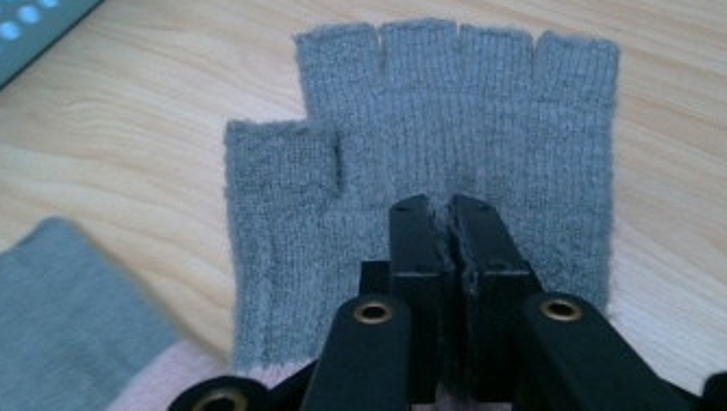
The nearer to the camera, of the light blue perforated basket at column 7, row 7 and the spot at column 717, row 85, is the spot at column 717, row 85.
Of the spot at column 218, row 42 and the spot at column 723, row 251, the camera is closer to the spot at column 723, row 251.
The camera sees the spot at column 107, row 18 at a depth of 31.9 centimeters.
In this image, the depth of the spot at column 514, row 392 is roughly 7.3 centimeters.
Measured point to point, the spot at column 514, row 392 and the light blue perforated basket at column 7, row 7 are 33.1 centimeters apart.
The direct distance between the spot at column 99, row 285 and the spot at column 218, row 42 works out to 15.8 centimeters.
